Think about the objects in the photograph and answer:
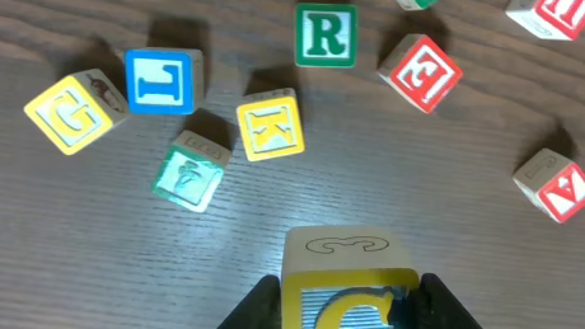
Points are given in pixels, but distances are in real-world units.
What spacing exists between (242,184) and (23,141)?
12.2 centimetres

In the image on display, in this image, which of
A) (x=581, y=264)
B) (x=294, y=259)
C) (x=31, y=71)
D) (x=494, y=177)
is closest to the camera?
(x=294, y=259)

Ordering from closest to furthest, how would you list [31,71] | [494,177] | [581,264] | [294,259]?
[294,259]
[31,71]
[494,177]
[581,264]

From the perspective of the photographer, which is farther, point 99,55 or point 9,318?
point 9,318

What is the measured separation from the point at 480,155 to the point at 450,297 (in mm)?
197

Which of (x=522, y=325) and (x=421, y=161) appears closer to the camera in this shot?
(x=421, y=161)

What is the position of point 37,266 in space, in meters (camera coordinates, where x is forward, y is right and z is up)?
(0.272, -0.154, -0.062)

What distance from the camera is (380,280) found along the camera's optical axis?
86 millimetres

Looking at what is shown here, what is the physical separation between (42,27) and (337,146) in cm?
16.9

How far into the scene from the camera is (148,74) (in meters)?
0.205

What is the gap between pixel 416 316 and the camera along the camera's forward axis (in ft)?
0.275

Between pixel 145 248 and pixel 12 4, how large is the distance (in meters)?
0.150

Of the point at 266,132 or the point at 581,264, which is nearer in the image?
the point at 266,132

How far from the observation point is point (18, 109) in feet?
0.790

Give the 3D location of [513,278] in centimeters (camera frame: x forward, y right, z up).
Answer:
(28.1, 15.8, -8.3)

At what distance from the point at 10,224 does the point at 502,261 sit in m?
0.314

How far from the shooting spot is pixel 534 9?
0.196m

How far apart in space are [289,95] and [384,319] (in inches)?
5.69

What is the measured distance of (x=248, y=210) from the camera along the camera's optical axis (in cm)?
26.2

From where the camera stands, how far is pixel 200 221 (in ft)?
0.864

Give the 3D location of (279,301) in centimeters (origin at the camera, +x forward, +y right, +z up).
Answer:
(8.9, -0.3, -2.9)

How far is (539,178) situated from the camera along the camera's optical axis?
0.234 metres

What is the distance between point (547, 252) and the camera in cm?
27.4
